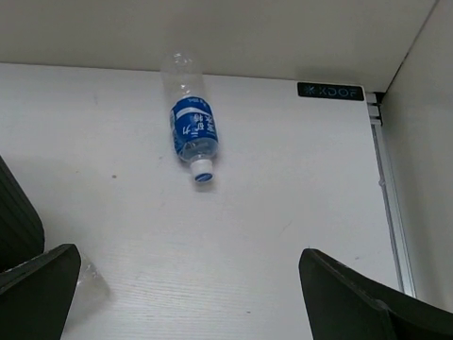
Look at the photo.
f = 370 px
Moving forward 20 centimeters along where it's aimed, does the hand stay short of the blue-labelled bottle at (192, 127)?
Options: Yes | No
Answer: Yes
